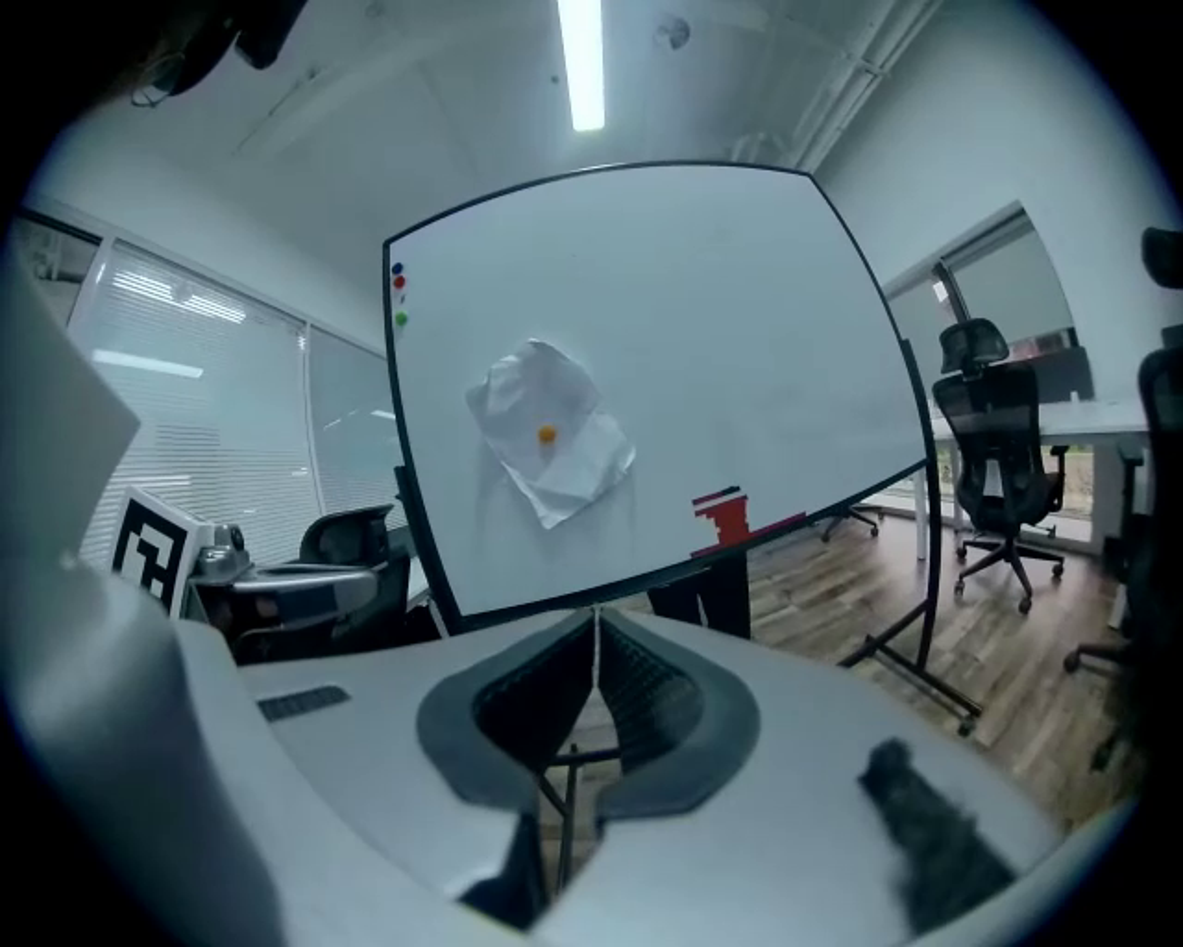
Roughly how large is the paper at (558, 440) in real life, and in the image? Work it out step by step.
Actual size ≈ 28.6 cm
Opposite edges: (504, 359), (596, 496)
Size in the image = sqrt((596 - 504)^2 + (496 - 359)^2) = 165 px
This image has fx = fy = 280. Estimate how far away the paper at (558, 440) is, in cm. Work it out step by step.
Distance = focal length * actual size / size in the image = 280 * 28.6 / 165 = 48.5 cm
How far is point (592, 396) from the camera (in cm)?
46.9
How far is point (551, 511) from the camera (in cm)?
46.9
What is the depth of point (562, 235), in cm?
46.6
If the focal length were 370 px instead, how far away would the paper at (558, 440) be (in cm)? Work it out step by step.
Distance = focal length * actual size / size in the image = 370 * 28.6 / 165 = 64.1 cm
